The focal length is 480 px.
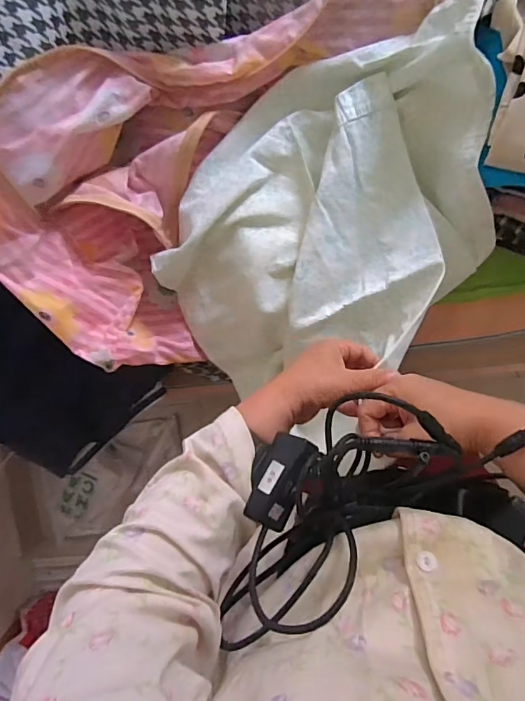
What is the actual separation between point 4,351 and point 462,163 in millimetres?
610

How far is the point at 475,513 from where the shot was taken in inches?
15.08

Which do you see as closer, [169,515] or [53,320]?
[169,515]

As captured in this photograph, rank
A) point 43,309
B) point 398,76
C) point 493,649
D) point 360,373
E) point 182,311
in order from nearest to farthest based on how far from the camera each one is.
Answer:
point 493,649, point 360,373, point 398,76, point 43,309, point 182,311

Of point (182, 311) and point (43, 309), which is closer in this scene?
point (43, 309)

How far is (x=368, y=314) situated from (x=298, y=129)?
231 mm

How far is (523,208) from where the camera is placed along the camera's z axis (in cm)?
51.6

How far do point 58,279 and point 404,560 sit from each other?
1.486ft

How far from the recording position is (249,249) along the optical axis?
0.56m

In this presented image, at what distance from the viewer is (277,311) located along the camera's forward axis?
1.876 feet

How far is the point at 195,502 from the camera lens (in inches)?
14.16

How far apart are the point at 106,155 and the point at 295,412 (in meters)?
0.38

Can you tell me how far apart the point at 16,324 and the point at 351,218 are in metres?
0.47

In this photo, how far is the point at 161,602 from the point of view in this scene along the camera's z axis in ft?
1.06

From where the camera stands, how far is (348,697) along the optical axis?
24.0 centimetres

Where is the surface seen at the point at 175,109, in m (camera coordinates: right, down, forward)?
(-0.101, -0.279, 0.549)

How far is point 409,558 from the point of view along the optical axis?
0.33 meters

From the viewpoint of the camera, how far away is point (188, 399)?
128.3 centimetres

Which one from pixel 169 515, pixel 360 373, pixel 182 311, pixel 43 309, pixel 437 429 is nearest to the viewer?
pixel 437 429

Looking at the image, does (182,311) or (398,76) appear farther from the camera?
(182,311)

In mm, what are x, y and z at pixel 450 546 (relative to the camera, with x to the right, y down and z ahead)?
(129, 133, 327)

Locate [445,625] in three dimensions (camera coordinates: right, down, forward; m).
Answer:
(0.108, 0.162, 0.285)

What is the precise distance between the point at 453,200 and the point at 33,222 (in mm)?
456
